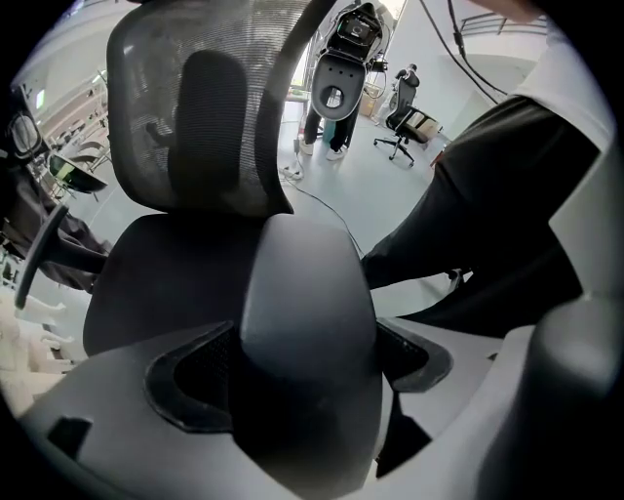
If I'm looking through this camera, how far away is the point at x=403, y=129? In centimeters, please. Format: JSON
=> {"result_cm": 113.8}
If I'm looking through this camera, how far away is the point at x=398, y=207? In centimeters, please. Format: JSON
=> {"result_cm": 112.2}
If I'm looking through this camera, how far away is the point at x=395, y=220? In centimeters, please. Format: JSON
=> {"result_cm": 105.6}
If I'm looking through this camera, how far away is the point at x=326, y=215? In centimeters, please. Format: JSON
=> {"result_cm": 96.0}
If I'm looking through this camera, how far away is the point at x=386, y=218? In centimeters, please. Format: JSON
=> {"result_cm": 104.6}
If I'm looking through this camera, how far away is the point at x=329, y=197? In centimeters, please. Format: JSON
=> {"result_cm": 102.7}
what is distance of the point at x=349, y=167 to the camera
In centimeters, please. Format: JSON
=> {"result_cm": 121.8}
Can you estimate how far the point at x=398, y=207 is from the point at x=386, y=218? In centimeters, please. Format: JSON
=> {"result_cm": 21.8}
